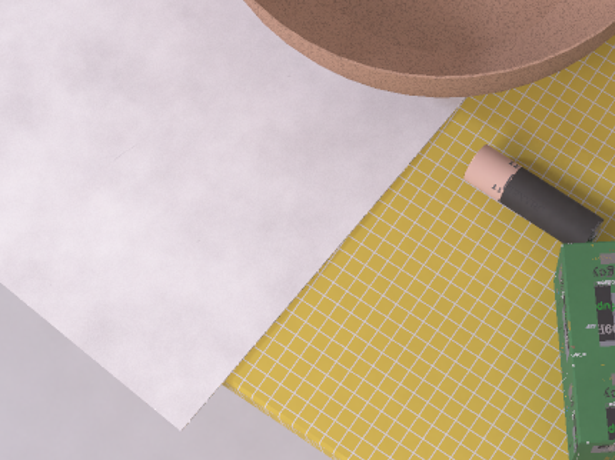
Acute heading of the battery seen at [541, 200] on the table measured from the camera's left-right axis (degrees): 36
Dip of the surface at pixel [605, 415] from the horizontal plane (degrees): 0
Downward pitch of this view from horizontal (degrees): 71
